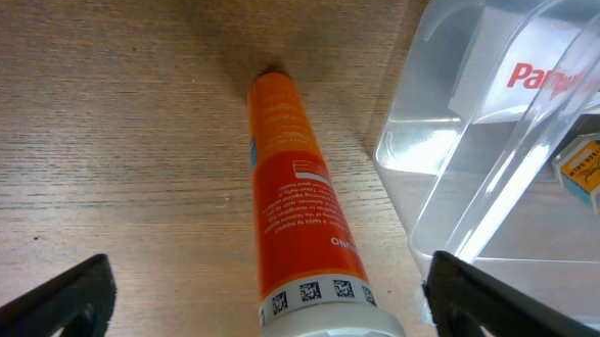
Operator: You're looking through the wrist camera. How would you move to aim straight at the container at pixel (496, 98)?
Robot: Right 10.3cm / up 2.8cm.
Operator: Question for the scene: gripper goes 5cm ahead in its facing direction — is the container at pixel (496, 98) still beyond it? (Y/N)
Robot: Y.
